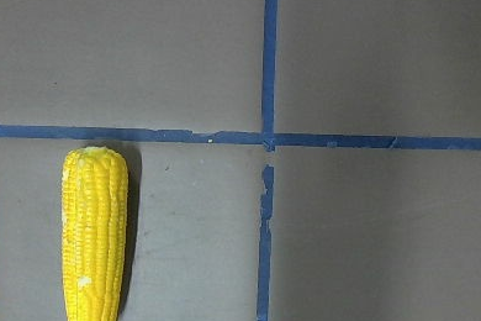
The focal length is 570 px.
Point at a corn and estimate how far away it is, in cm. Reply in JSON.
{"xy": [94, 169], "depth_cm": 43.0}
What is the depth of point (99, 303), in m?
0.46
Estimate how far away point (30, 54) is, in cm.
45.6
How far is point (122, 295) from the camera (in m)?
0.50
